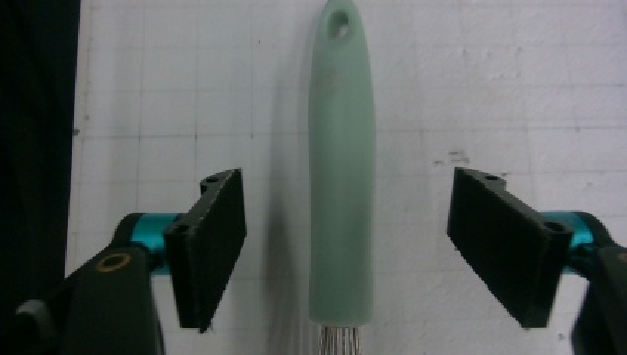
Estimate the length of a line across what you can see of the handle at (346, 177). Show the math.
Real size ~ 2.3 cm
Opposite edges: (311, 177), (373, 177)
Apparent size = 373 - 311 = 62 px
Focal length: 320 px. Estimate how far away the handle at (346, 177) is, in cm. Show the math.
Distance from the camera = focal length * real size / apparent size = 320 * 2.3 / 62 = 11.9 cm
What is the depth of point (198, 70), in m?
0.138
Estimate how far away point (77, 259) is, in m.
0.128
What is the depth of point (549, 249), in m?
0.064
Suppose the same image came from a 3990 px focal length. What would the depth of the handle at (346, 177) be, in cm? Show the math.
Distance from the camera = focal length * real size / apparent size = 3990 * 2.3 / 62 = 148.0 cm
